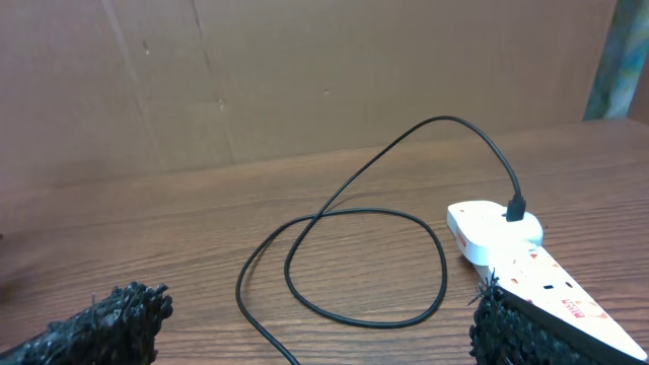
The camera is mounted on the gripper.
Hey, which is nearer the camera, the strip seen at (x=507, y=228) or the cardboard wall seen at (x=303, y=70)?
The strip.

Estimate the distance that separates point (x=507, y=118) and the cardboard wall seen at (x=303, y=70). Round it. Spell it out.
Thirty-nine centimetres.

which one closer to camera, point (x=533, y=52) or point (x=350, y=283)?
Point (x=350, y=283).

Let me check the distance from point (x=105, y=167) to the strip seen at (x=507, y=228). Round it. Spell it out.
Seventy centimetres.

